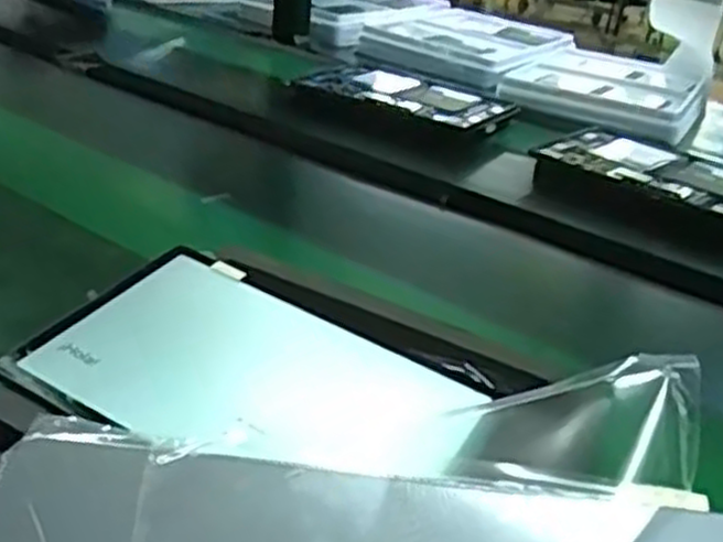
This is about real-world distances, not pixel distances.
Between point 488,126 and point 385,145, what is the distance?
13.6 cm

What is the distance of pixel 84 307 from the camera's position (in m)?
0.533

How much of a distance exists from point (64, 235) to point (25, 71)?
2.187 feet

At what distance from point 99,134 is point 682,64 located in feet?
3.058

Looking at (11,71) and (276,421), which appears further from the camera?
(11,71)

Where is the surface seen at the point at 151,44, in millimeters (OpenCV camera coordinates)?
(-359, -387, 1474)

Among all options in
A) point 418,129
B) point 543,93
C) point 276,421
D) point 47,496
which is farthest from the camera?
point 543,93

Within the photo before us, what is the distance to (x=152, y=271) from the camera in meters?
0.574

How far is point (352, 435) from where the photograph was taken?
1.836ft

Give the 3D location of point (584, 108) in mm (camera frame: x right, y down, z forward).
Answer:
(306, -223, 1190)

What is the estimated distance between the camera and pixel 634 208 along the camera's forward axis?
0.924 meters

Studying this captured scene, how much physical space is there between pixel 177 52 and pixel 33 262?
0.872 metres

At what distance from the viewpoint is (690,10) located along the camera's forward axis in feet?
3.861

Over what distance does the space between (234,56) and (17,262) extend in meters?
0.808

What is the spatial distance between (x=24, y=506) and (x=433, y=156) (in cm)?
87.3

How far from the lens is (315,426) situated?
55.8 centimetres

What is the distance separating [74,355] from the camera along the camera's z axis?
50.7 centimetres

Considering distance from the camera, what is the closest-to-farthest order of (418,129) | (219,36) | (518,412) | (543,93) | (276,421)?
1. (518,412)
2. (276,421)
3. (418,129)
4. (543,93)
5. (219,36)

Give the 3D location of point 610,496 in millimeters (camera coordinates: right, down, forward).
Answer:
(71, 65, 249)

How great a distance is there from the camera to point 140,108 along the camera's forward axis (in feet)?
3.905

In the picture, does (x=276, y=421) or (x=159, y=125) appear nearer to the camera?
(x=276, y=421)

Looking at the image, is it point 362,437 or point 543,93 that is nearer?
point 362,437

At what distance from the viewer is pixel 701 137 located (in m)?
1.393
